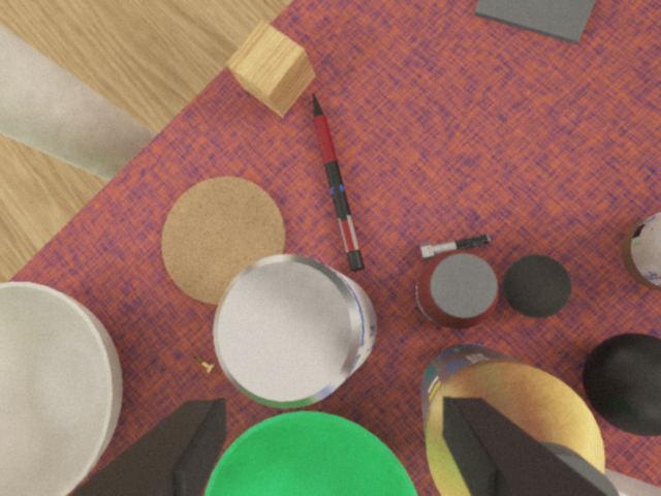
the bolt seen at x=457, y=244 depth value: 32.2 centimetres
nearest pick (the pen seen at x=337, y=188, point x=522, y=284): Point x=522, y=284
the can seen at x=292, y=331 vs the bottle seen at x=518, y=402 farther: The can
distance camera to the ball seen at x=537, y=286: 28.1 centimetres
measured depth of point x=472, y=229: 33.0 centimetres
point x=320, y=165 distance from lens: 35.5 centimetres
